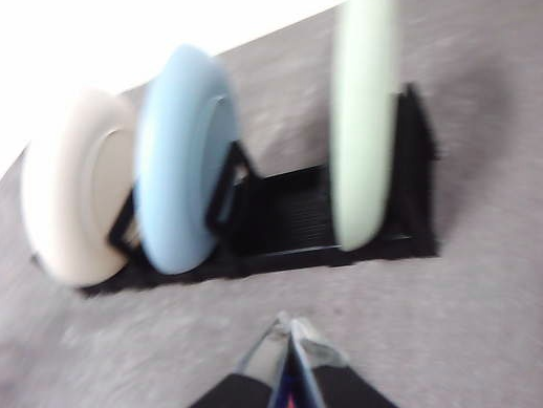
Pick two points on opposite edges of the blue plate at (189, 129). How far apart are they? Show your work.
Physical span: about 17.5 cm
Opposite edges: (158, 269), (205, 53)
Span in the image = sqrt((205 - 158)^2 + (269 - 53)^2) = 221 px
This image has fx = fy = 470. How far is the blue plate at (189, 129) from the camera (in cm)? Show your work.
Depth = focal length * physical span / span in the image = 470 * 17.5 / 221 = 37.2 cm
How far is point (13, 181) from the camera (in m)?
0.90
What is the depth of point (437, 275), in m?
0.35
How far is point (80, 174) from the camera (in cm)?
42.6
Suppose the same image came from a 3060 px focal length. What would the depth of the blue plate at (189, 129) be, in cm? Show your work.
Depth = focal length * physical span / span in the image = 3060 * 17.5 / 221 = 242.3 cm
